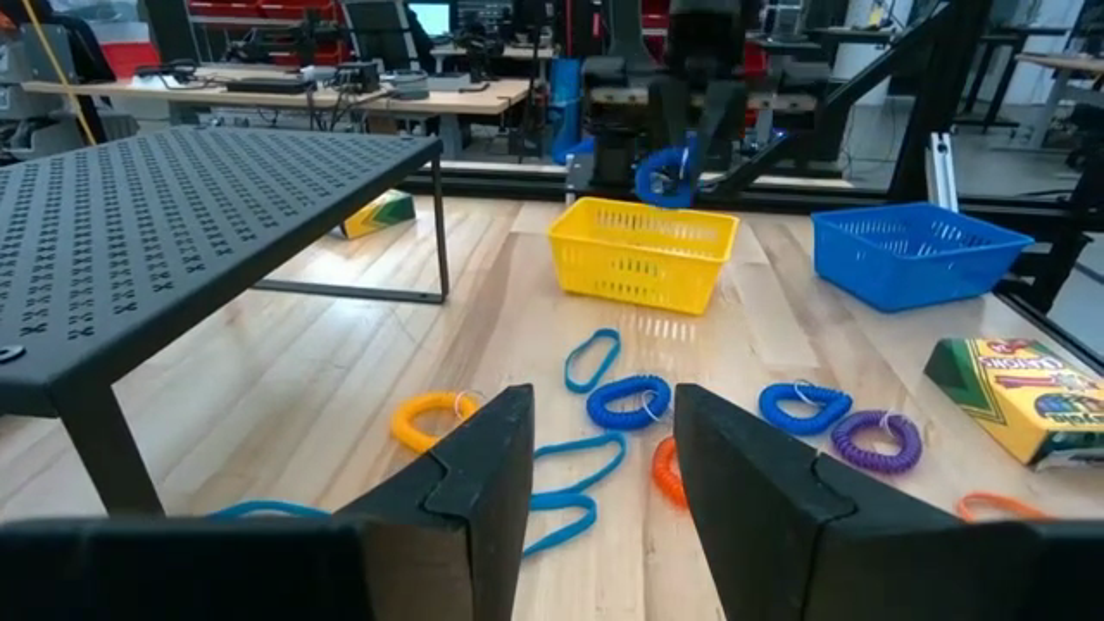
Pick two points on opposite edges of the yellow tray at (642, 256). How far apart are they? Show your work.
Physical size ≈ 13.8 cm
Opposite edges: (551, 243), (720, 266)
Size in pixels = √((720 − 551)² + (266 − 243)²) = 171 px
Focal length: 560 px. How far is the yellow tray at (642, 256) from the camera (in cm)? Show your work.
Distance = focal length × physical size ÷ size in pixels = 560 × 13.8 ÷ 171 = 45.2 cm
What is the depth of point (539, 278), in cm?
52.6
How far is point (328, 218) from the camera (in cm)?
27.5
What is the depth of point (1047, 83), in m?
3.58
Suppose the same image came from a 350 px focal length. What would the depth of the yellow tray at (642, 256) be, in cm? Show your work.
Distance = focal length × physical size ÷ size in pixels = 350 × 13.8 ÷ 171 = 28.2 cm
